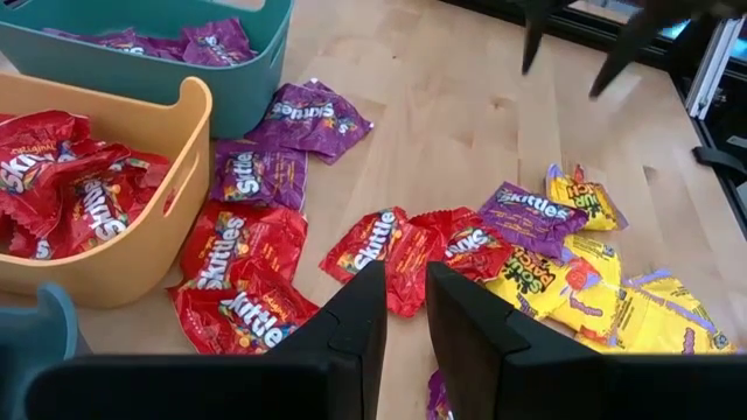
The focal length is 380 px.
If I exchange the positions of the red candy packet at (242, 233) and the yellow packet at (581, 194), which way does the yellow packet at (581, 194) travel in this photo, left or right? left
From the camera's own point of view, is the yellow packet at (581, 194) toward its left or right? right
If the orange bin at (110, 274) were pushed a little toward the left edge of the frame, would it get farther from the centre? yes
To shift a digital zoom from framing the purple candy packet at (532, 221) to framing the red candy packet at (242, 233), which horizontal direction must the view pan in the image, right or left? left
